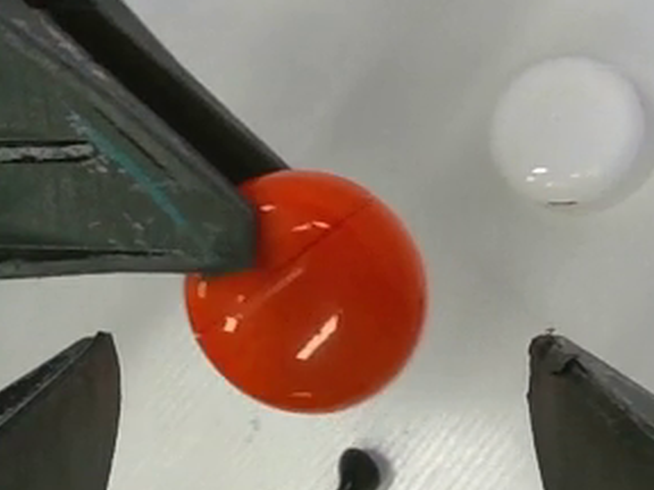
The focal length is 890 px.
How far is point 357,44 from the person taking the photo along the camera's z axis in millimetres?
342

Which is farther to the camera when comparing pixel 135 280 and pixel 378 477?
pixel 135 280

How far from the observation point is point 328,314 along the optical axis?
0.538ft

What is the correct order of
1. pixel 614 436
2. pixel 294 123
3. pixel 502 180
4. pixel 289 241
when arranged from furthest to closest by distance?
pixel 294 123 → pixel 502 180 → pixel 289 241 → pixel 614 436

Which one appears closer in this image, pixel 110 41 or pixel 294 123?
pixel 110 41

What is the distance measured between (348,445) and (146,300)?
105 mm

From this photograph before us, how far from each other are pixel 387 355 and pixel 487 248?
0.451 ft

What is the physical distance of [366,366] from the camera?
169 millimetres

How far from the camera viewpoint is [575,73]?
0.931ft

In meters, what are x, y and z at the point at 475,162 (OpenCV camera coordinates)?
(0.052, -0.029, 0.309)

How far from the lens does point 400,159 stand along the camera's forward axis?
0.322 metres

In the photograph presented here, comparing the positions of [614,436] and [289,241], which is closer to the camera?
[614,436]

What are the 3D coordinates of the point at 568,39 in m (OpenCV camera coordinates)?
(0.084, -0.071, 0.306)

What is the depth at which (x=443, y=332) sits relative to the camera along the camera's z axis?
0.978ft

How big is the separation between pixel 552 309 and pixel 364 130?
0.098 meters

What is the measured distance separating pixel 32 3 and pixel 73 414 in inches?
4.26

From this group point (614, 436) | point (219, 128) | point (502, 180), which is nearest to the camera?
point (614, 436)

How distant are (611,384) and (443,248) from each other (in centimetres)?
19.0

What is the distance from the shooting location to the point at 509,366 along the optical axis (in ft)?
0.938

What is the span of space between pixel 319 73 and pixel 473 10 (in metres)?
0.064

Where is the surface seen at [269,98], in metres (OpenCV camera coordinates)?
(-0.023, -0.058, 0.353)

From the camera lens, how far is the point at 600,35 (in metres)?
0.301

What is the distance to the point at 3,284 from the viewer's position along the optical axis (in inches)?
15.28
